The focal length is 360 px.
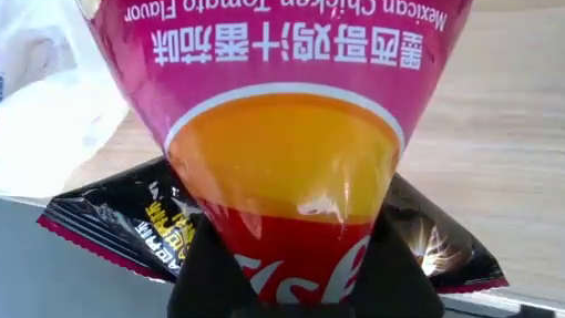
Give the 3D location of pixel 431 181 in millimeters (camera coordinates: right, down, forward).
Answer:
(111, 16, 279)

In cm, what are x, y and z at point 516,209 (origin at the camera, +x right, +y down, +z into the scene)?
(15.9, 3.4, 25.6)

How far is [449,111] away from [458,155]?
1.47 inches

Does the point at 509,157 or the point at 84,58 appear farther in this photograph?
the point at 84,58

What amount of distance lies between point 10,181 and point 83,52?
5.77 inches

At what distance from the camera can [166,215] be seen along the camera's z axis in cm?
11.2

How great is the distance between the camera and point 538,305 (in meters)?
0.238

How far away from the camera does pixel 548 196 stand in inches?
9.96

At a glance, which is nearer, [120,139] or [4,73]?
[120,139]

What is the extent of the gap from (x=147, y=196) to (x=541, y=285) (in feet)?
0.821

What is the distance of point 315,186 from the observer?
63 millimetres

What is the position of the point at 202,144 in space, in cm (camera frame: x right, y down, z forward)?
(-1.4, -0.3, 6.3)

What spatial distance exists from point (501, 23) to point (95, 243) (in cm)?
33.5

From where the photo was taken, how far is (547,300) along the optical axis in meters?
0.237

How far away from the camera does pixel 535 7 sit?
0.298 metres

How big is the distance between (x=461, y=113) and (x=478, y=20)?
0.288 ft

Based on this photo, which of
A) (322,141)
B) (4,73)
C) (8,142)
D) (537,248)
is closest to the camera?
(322,141)

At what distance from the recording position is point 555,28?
0.946 feet

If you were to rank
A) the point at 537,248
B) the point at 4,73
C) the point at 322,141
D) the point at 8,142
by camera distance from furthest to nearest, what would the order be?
1. the point at 4,73
2. the point at 8,142
3. the point at 537,248
4. the point at 322,141

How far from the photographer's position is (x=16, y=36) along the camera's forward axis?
52.5 cm

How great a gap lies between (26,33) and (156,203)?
0.591 metres

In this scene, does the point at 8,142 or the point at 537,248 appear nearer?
the point at 537,248

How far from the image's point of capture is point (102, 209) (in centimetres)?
11.1
